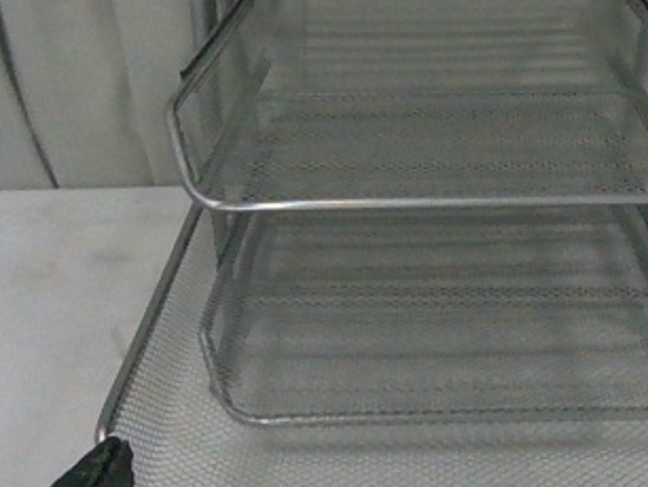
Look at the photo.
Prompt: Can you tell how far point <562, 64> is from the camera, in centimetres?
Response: around 65.0 centimetres

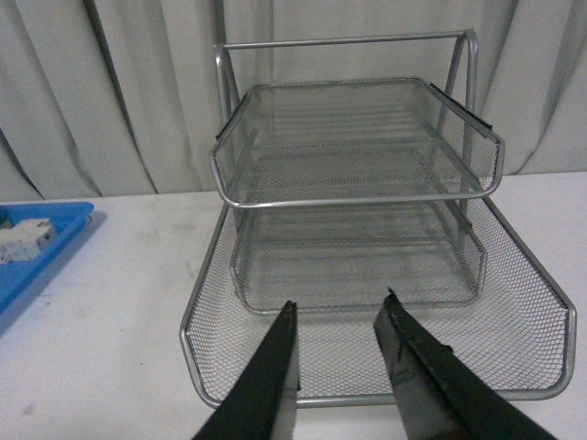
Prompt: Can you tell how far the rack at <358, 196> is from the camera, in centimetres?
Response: around 31.9 centimetres

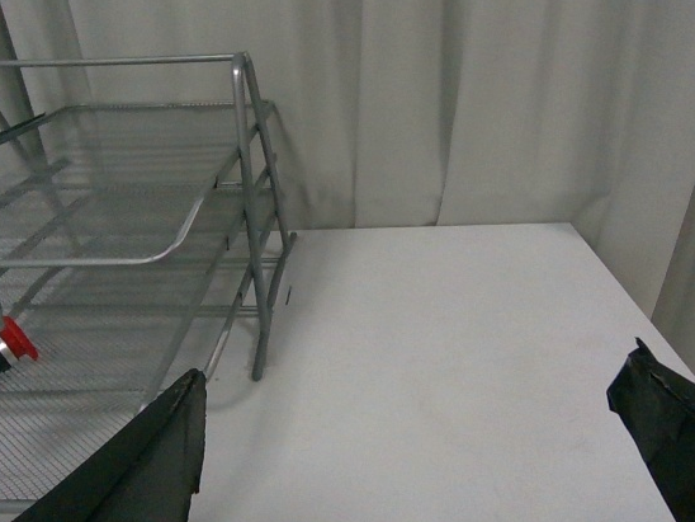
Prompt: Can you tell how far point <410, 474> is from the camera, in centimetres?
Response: around 38.2 centimetres

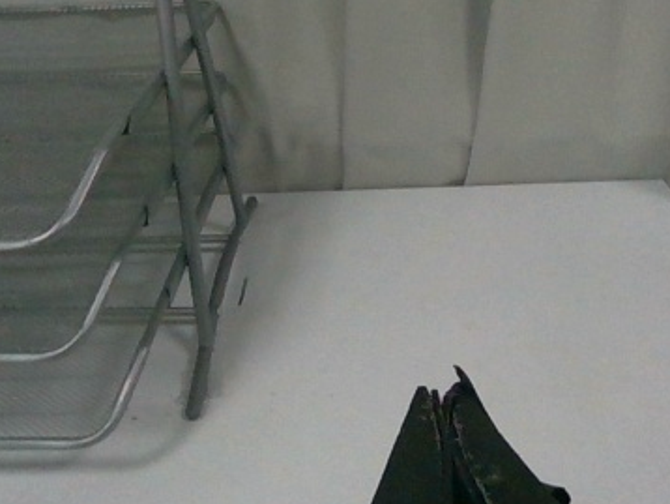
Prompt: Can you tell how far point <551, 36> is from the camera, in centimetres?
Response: around 60.7 centimetres

